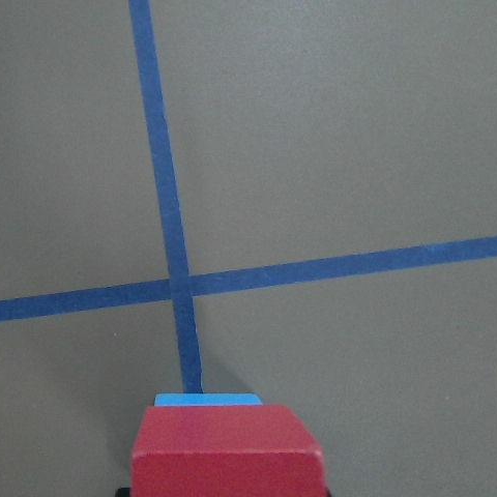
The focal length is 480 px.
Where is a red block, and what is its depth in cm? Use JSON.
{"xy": [200, 450], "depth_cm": 13.2}
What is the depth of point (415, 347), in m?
0.232
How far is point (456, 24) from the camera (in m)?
0.239
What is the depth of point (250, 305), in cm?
23.2
